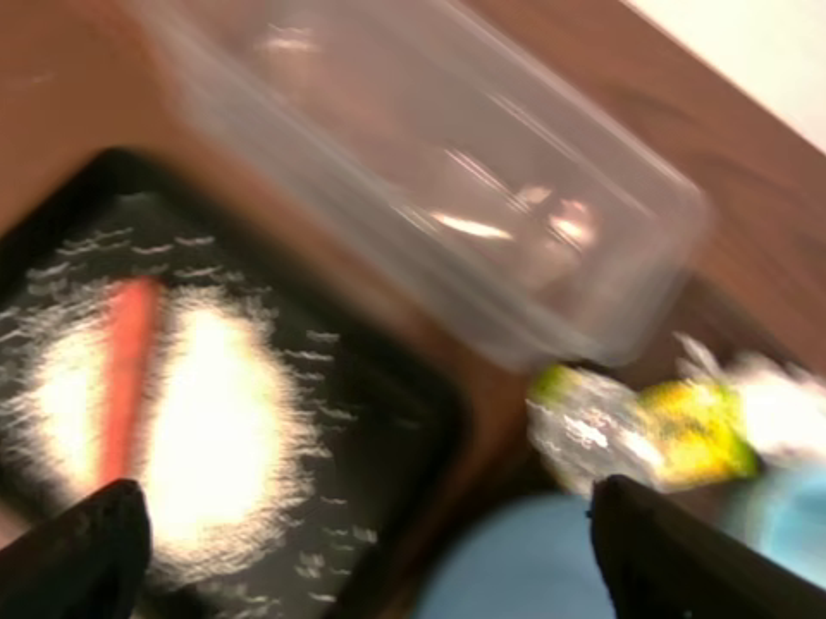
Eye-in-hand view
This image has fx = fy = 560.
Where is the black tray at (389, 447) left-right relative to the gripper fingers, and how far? For the black tray at (389, 447): 15 mm to the right.
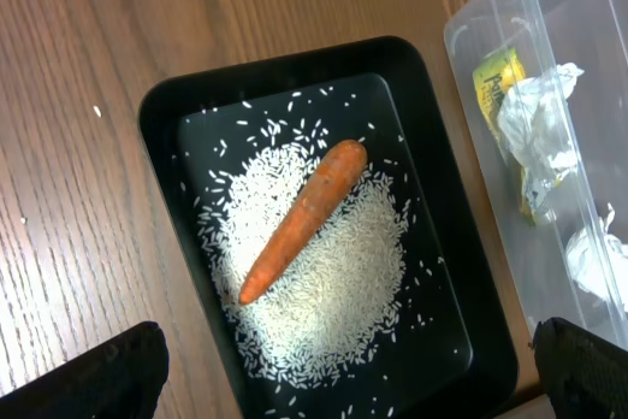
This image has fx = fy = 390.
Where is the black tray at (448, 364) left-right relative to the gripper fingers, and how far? For the black tray at (448, 364): 79 mm to the right.
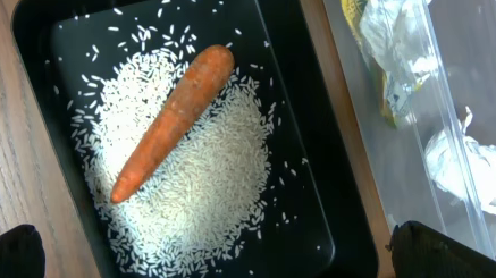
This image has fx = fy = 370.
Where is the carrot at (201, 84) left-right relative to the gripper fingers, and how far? For the carrot at (201, 84): 9 mm to the left.
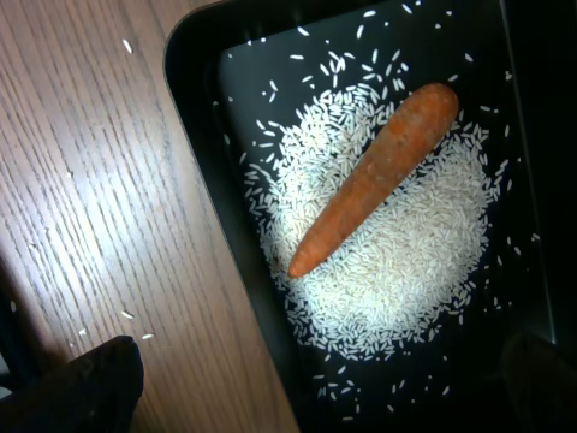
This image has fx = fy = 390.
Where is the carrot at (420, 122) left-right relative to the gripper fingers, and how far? For the carrot at (420, 122): 50 mm to the right.
